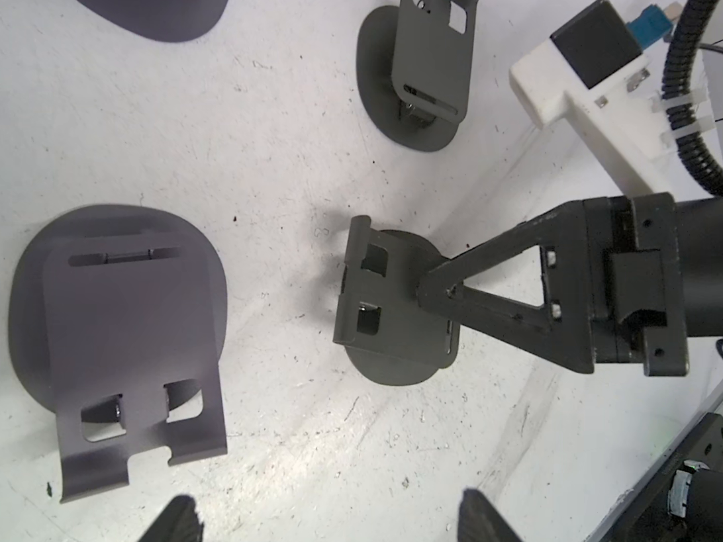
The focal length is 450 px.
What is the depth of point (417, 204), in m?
0.267
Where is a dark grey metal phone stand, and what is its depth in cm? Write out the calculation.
Pixel: (413, 53)
Opposite edges: (359, 30), (472, 54)
Span in the image = √((472 - 359)² + (54 - 30)²) = 116 px
Real span ≈ 6.9 cm
Depth = focal length · real span / span in the image = 450 · 6.9 / 116 = 26.8 cm
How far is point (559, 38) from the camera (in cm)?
19.8
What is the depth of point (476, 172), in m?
0.296
